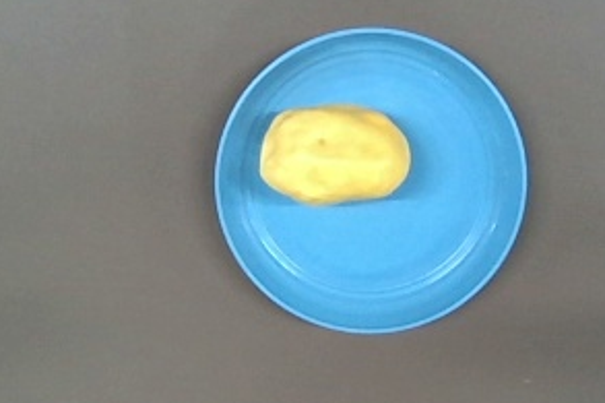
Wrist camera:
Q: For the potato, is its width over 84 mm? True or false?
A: false
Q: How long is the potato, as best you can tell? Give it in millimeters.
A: Roughly 90 mm at its longest.
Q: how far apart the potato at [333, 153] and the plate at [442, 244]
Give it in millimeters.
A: It comes to 115 mm.
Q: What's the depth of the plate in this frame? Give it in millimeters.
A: Somewhere near 540 mm.
